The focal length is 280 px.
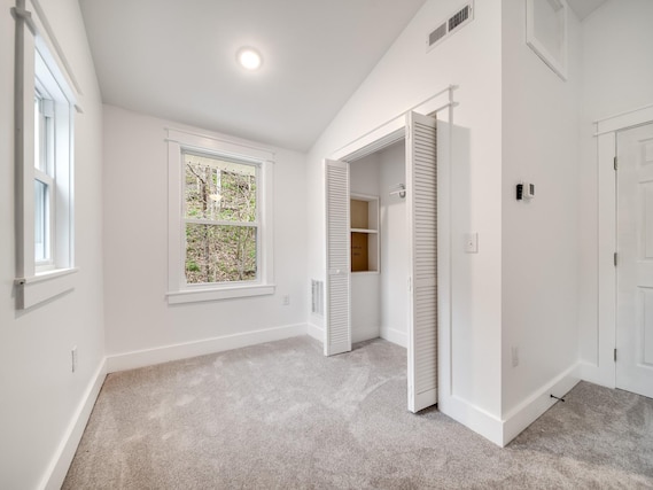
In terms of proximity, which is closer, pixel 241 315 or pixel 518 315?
pixel 518 315

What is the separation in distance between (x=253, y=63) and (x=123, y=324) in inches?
104

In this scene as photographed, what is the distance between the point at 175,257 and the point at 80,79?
5.24 ft

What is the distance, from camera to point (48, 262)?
1.65 m

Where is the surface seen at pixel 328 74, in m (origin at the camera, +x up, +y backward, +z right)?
(1.63, -2.70, 0.03)

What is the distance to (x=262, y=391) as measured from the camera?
229 cm

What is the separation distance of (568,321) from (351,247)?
7.34ft

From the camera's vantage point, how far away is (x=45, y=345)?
1352 millimetres

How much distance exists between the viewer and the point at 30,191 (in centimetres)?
121

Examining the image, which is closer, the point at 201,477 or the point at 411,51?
the point at 201,477

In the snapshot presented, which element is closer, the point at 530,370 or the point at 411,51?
the point at 530,370

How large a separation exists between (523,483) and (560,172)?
2085mm

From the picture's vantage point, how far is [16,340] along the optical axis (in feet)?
3.61

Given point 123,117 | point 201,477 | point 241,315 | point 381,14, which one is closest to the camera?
point 201,477

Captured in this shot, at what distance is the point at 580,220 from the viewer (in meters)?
2.40

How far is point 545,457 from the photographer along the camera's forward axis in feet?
4.98

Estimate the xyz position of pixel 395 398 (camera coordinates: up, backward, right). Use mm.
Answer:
(-1170, -2144, 527)

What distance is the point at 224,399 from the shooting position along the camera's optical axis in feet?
7.15

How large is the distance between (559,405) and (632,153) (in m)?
2.02

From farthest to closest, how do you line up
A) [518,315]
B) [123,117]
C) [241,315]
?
[241,315] → [123,117] → [518,315]

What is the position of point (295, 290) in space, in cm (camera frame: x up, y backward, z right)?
(-60, -372, -40)

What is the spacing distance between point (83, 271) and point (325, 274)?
6.42 ft

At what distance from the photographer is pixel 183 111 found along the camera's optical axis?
2870 millimetres
